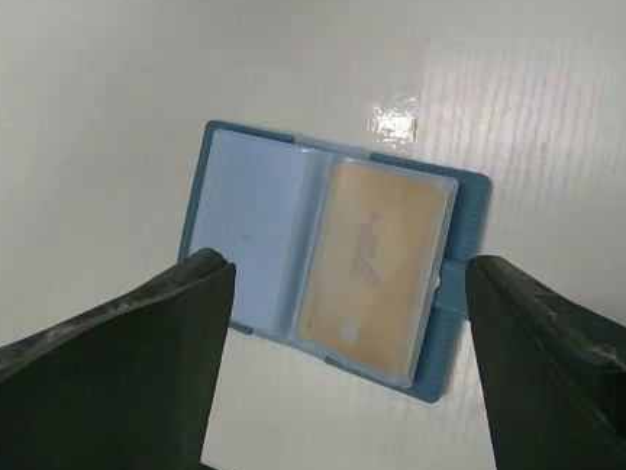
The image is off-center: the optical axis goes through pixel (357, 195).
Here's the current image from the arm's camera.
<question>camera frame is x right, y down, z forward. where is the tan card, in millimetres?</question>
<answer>11, 14, 263</answer>
